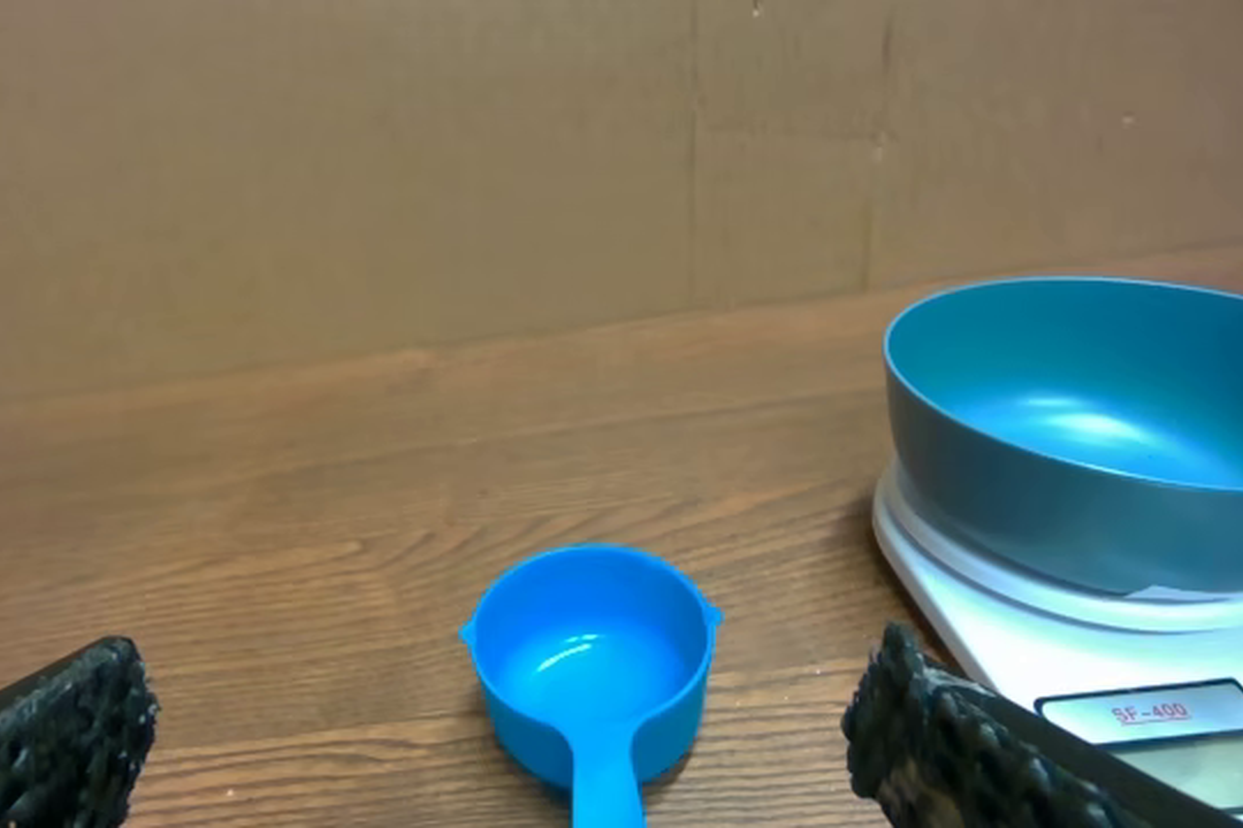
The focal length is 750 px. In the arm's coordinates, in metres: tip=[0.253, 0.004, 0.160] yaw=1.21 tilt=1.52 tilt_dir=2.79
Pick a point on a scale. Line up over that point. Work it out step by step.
Scale: at (1124, 665)
Where the gripper would land: below the picture
Offset right in the picture ≈ 0.200 m
Offset up in the picture ≈ 0.117 m
Picture right, in the arm's axes = (cos(yaw), sin(yaw)) = (cos(1.21), sin(1.21)) = (0.353, 0.936)
Picture up, in the arm's axes = (-sin(yaw), cos(yaw)) = (-0.936, 0.353)
Move = offset right × picture right + offset up × picture up = 0.200 × (0.353, 0.936) + 0.117 × (-0.936, 0.353) = (-0.039, 0.229) m
Goal = tip + move = (0.253, 0.004) + (-0.039, 0.229) = (0.214, 0.233) m
Distance to move = √((-0.039)² + 0.229²) = 0.232 m
Lined up already (within 0.02 m)? 0.232 ≥ 0.02, so no
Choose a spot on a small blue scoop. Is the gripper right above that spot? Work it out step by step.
Small blue scoop: at (592, 629)
Where the gripper would land: below the picture
Offset right in the picture ≈ 0.017 m
Offset up in the picture ≈ 0.162 m
Picture right, in the arm's axes = (cos(yaw), sin(yaw)) = (cos(1.21), sin(1.21)) = (0.353, 0.936)
Picture up, in the arm's axes = (-sin(yaw), cos(yaw)) = (-0.936, 0.353)
Move = offset right × picture right + offset up × picture up = 0.017 × (0.353, 0.936) + 0.162 × (-0.936, 0.353) = (-0.146, 0.073) m
Goal = tip + move = (0.253, 0.004) + (-0.146, 0.073) = (0.107, 0.077) m
Distance to move = √((-0.146)² + 0.073²) = 0.163 m
Lined up (within 0.02 m)? 0.163 ≥ 0.02, so no
